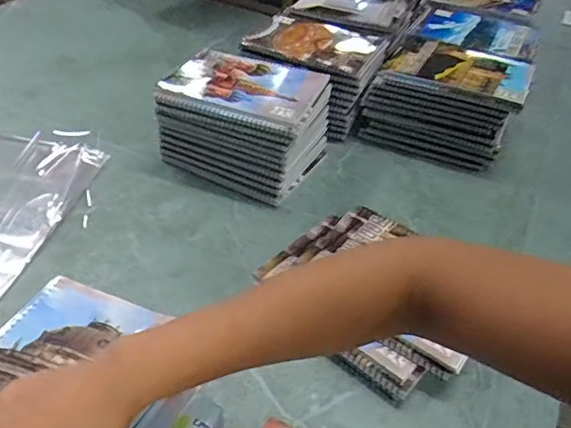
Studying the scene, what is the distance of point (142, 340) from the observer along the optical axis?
337 mm

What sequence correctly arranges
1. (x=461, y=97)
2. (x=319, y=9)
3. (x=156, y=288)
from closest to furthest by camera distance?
(x=156, y=288)
(x=461, y=97)
(x=319, y=9)

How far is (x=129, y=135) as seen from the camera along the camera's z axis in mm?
862

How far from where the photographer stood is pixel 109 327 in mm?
466

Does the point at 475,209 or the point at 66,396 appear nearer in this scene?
the point at 66,396

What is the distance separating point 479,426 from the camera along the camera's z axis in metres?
0.513

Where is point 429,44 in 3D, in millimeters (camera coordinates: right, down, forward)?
(244, -288, 928)

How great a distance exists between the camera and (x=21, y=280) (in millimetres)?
604

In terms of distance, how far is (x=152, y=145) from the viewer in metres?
0.827

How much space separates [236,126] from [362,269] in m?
0.398

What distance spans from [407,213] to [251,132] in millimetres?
246

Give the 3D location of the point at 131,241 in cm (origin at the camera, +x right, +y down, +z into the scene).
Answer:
(-18.8, 3.4, 67.3)

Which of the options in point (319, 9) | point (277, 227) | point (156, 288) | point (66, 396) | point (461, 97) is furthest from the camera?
point (319, 9)

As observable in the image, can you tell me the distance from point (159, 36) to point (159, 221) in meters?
0.633

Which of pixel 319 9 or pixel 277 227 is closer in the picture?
pixel 277 227

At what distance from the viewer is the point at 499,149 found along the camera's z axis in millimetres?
837

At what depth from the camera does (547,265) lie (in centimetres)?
33.0

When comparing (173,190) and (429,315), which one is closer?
(429,315)

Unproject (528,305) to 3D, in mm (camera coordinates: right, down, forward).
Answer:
(144, 55, 326)

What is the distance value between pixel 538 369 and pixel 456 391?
0.748 ft

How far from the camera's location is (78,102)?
0.945 m

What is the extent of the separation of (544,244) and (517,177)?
12.9 centimetres

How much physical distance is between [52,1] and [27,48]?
0.694ft
